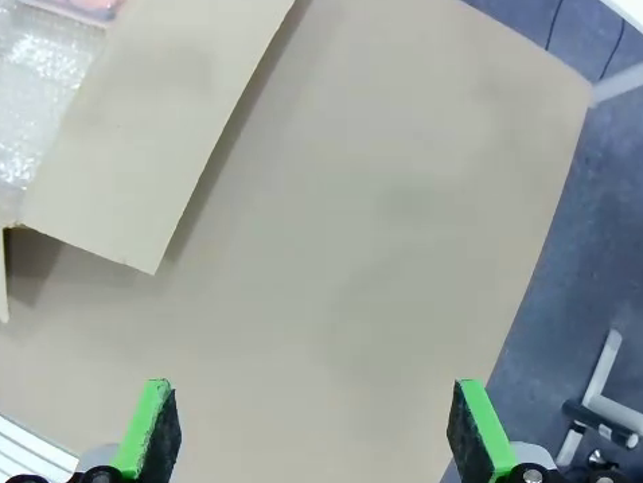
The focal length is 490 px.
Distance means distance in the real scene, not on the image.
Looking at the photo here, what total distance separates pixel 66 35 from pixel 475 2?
4.582ft

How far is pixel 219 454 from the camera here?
0.443 m

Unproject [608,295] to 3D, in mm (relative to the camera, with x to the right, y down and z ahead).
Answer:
(1007, 180, 1497)

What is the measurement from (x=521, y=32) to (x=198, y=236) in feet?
4.774

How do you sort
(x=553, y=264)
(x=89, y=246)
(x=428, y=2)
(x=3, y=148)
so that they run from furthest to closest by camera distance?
(x=553, y=264) > (x=428, y=2) > (x=3, y=148) > (x=89, y=246)

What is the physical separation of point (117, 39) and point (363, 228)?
27.8 cm

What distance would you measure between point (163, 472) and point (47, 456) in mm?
622

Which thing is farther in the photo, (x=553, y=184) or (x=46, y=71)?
(x=553, y=184)

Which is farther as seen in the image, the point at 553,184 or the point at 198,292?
the point at 553,184

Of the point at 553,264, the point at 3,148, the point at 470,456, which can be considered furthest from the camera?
the point at 553,264

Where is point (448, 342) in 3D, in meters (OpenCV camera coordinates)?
(0.127, 0.101, 0.469)

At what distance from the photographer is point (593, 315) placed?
1.489 metres

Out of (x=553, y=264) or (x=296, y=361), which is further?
(x=553, y=264)

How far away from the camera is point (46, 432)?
0.424m

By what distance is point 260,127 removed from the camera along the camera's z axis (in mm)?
451

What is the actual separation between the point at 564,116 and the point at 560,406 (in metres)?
1.329

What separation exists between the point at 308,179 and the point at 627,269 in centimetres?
153.7

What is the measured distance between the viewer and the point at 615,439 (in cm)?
115.6

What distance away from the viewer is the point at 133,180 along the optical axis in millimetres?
379

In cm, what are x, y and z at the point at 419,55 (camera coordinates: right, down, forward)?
(9.8, -19.2, 47.0)

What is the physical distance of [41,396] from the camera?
1.391ft

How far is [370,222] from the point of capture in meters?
0.462

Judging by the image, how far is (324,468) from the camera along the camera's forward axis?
45.4 centimetres
